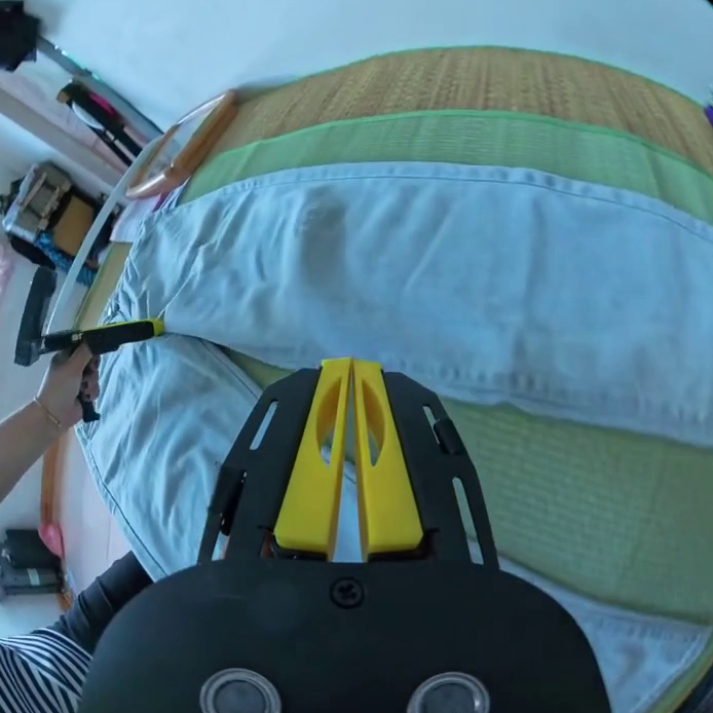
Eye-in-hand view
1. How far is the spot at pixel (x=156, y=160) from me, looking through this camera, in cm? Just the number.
77.7
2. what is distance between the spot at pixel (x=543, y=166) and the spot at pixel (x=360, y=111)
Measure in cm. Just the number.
37.8
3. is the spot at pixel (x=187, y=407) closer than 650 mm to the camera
Yes.
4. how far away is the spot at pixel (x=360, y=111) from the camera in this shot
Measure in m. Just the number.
0.460
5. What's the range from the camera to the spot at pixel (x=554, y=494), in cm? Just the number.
19.3
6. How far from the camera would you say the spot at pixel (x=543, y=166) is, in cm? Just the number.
28.5
